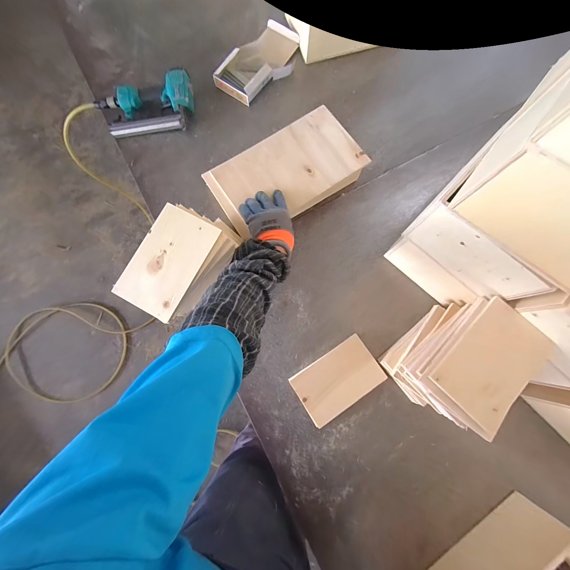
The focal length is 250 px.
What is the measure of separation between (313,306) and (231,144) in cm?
51.5

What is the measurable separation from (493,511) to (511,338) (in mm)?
399

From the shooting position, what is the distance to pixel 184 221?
433mm

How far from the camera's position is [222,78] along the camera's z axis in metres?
0.705

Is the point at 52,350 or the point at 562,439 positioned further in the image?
the point at 52,350

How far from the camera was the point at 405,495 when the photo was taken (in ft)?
1.659

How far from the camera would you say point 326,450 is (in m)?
0.530

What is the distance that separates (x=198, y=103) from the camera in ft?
2.307

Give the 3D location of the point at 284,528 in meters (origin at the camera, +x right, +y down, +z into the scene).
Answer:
(-0.002, 0.541, 0.545)

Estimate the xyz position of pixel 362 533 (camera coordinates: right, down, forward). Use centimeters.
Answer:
(15.7, 50.6, 50.0)

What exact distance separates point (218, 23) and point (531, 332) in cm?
116.7

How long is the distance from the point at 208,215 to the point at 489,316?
636 mm

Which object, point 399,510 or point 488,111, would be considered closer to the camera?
point 399,510

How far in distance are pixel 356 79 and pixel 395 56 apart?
153 millimetres

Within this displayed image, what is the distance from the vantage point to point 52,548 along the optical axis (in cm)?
11.9

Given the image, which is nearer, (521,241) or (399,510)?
(521,241)

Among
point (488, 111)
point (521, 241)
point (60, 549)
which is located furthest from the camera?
point (488, 111)

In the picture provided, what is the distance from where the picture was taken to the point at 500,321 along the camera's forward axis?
15.58 inches

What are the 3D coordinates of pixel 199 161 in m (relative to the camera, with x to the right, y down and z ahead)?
(-0.235, -0.340, 0.678)

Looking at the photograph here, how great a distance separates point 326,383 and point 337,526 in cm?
28.7

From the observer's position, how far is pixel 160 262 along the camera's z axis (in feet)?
1.395

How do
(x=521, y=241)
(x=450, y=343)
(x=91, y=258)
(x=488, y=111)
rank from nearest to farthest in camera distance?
1. (x=521, y=241)
2. (x=450, y=343)
3. (x=488, y=111)
4. (x=91, y=258)

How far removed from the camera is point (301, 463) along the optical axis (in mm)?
529
